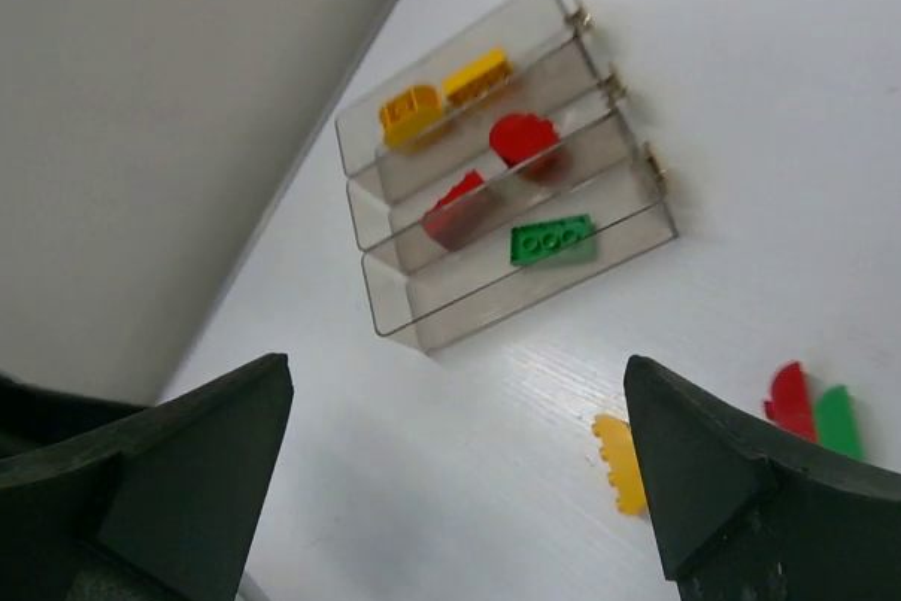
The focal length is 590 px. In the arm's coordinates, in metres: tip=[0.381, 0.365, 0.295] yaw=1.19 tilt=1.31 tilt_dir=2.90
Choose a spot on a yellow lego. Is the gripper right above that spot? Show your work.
Yellow lego: pixel (616, 449)
Where the gripper would land: (675, 473)
Offset right in the image ~ -0.028 m
Offset up in the image ~ 0.013 m
Image right, in the arm's axes = (cos(yaw), sin(yaw)) = (cos(1.19), sin(1.19)) = (0.372, 0.928)
Image up, in the arm's axes = (-sin(yaw), cos(yaw)) = (-0.928, 0.372)
Move = offset right * image right + offset up * image up = -0.028 * (0.372, 0.928) + 0.013 * (-0.928, 0.372) = (-0.022, -0.021) m
Target = tip + move = (0.381, 0.365) + (-0.022, -0.021) = (0.359, 0.344) m
Length of the move = sqrt((-0.022)**2 + (-0.021)**2) = 0.030 m
Lined up (within 0.02 m)? 0.030 >= 0.02, so no
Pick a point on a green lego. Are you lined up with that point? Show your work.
Green lego: pixel (536, 240)
Where the gripper would land: (675, 473)
Offset right in the image ~ -0.079 m
Offset up in the image ~ 0.175 m
Image right, in the arm's axes = (cos(yaw), sin(yaw)) = (cos(1.19), sin(1.19)) = (0.372, 0.928)
Image up, in the arm's axes = (-sin(yaw), cos(yaw)) = (-0.928, 0.372)
Move = offset right * image right + offset up * image up = -0.079 * (0.372, 0.928) + 0.175 * (-0.928, 0.372) = (-0.192, -0.008) m
Target = tip + move = (0.381, 0.365) + (-0.192, -0.008) = (0.189, 0.357) m
Length of the move = sqrt((-0.192)**2 + (-0.008)**2) = 0.192 m
Lined up (within 0.02 m)? 0.192 >= 0.02, so no
